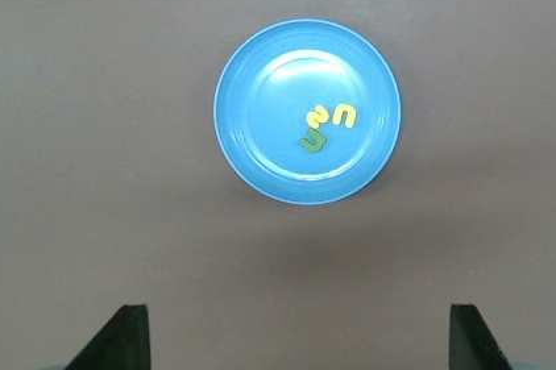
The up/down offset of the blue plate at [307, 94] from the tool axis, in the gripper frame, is 6 cm up.
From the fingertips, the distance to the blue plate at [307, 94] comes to 41 cm.
